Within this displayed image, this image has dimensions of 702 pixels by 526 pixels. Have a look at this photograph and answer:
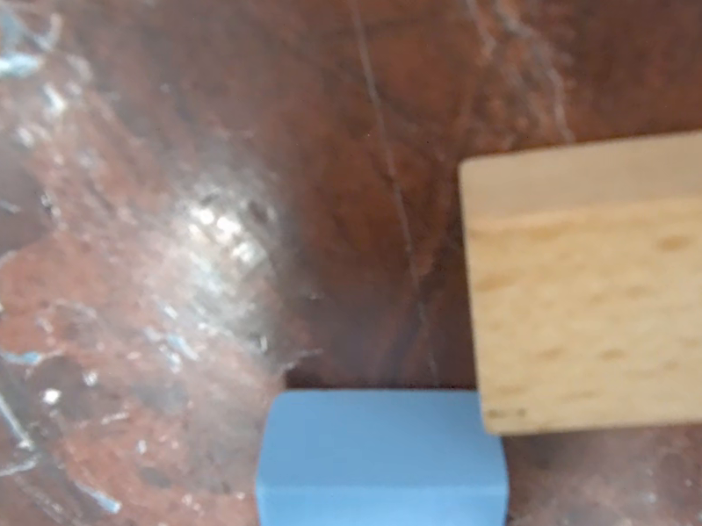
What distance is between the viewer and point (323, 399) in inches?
3.03

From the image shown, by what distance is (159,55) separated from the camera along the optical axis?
0.200 ft

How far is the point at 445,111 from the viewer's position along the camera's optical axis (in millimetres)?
60

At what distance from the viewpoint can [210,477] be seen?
0.093 m

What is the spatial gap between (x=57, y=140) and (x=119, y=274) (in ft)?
0.055

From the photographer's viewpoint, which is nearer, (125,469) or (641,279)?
(641,279)

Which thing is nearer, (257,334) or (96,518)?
(257,334)

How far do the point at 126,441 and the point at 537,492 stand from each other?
6.1 cm

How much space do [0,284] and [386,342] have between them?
0.049 meters

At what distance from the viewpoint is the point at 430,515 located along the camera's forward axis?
2.71 inches

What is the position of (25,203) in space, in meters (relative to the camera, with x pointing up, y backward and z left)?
(0.007, -0.072, 0.038)

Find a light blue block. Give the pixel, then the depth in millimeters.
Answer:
(380,520), 70 millimeters

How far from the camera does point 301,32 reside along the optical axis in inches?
2.29

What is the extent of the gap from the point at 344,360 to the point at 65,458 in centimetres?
4.8

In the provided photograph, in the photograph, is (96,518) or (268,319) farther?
(96,518)

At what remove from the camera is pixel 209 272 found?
0.074 m

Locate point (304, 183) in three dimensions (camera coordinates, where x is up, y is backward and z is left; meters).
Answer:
(0.008, -0.066, 0.005)

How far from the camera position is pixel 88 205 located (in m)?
0.071
